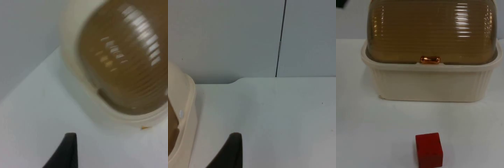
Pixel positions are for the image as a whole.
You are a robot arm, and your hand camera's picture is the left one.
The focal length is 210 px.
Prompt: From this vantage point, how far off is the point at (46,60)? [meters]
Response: about 0.614 m

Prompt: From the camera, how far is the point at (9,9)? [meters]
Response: about 0.466 m

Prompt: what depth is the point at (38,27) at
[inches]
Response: about 21.4 in

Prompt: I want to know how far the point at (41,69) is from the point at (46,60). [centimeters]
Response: about 3.1 cm

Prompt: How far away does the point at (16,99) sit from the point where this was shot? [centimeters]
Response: about 59.4 cm

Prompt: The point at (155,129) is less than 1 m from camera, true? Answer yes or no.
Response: yes

